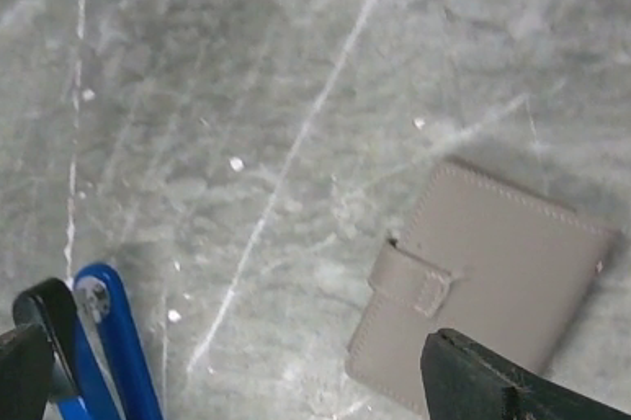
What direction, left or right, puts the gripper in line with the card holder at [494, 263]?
Right, that's it.

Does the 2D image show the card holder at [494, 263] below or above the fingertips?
The card holder at [494, 263] appears above the fingertips in the 2D image.

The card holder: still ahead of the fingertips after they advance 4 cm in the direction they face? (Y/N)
Y

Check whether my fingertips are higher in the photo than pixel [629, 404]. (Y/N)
Y.

